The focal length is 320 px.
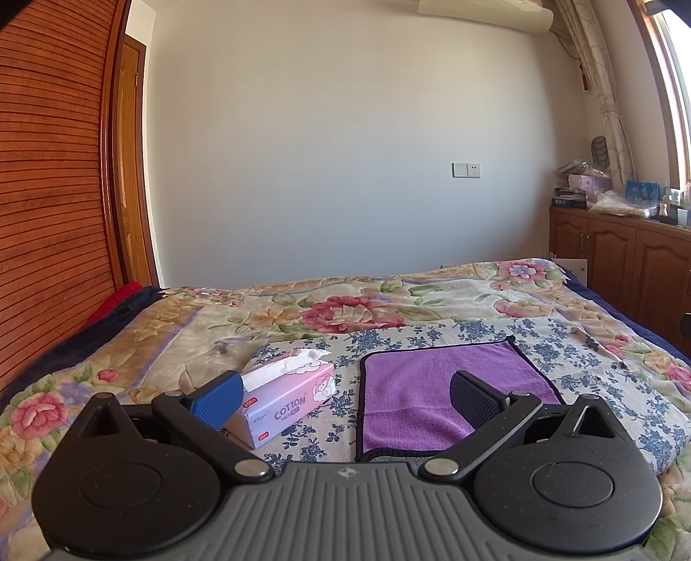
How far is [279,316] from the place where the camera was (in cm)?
87.3

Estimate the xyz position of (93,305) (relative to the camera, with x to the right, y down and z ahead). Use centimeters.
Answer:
(-73.6, 2.0, 71.4)

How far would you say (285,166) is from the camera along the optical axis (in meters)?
1.673

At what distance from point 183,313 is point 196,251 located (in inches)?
45.72

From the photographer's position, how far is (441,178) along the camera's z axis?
1692 mm

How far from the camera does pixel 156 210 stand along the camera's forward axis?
173.0 cm

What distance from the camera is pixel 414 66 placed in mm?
1476

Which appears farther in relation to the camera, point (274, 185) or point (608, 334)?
point (274, 185)

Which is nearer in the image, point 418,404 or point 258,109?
point 418,404

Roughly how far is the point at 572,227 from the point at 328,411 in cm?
180.3

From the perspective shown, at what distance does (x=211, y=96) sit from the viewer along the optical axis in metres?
1.514

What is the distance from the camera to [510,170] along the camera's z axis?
165.7cm

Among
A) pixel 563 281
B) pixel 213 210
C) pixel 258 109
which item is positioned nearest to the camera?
pixel 563 281

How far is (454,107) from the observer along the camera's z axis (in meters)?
1.553

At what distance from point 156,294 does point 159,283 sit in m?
1.088

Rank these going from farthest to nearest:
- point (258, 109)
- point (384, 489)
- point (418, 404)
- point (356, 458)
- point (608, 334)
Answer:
point (258, 109) → point (608, 334) → point (418, 404) → point (356, 458) → point (384, 489)

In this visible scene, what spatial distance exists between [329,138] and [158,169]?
108.8cm

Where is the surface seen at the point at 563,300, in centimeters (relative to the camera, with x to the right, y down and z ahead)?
(62.6, 0.6, 78.7)

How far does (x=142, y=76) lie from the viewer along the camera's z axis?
137.8 cm

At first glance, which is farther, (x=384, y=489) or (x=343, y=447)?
(x=343, y=447)

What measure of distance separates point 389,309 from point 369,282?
0.684 feet

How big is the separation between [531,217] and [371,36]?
1.477m

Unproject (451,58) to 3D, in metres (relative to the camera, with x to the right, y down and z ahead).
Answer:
(0.614, -1.434, 1.446)
